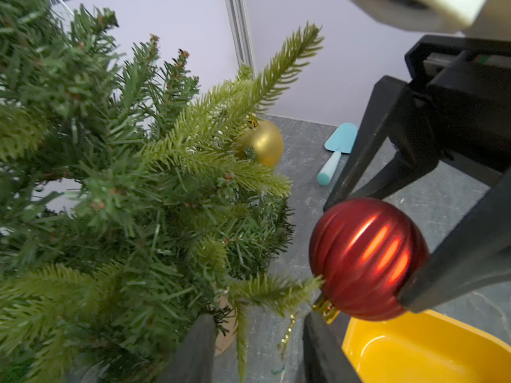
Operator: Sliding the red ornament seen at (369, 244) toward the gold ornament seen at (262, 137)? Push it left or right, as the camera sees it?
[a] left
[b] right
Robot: a
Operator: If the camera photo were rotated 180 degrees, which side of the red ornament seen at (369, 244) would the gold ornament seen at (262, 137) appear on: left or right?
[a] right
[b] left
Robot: a
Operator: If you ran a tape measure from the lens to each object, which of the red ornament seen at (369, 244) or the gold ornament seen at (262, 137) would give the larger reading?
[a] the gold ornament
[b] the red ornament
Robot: a
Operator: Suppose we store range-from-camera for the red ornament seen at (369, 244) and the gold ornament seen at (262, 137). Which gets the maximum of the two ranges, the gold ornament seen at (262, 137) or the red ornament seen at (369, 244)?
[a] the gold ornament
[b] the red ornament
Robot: a
